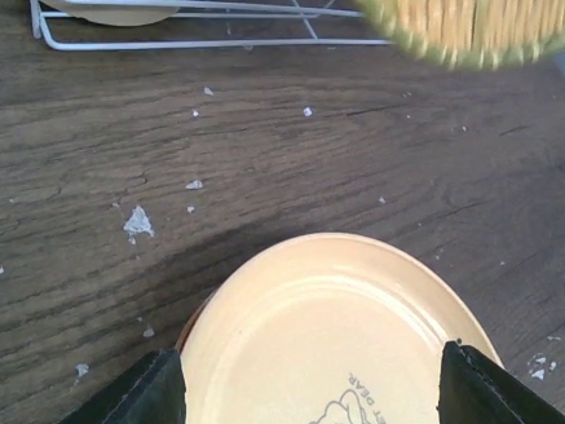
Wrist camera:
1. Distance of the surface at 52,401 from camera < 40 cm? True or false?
true
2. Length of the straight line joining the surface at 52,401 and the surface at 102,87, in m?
About 0.174 m apart.
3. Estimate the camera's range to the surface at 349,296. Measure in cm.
I'd say 28.3 cm.
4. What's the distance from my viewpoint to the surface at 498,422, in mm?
The camera is 66 mm from the surface at 498,422.
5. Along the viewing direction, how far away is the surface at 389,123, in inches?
The camera is 16.4 in from the surface at 389,123.
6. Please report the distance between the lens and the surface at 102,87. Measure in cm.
Roughly 30.1 cm.
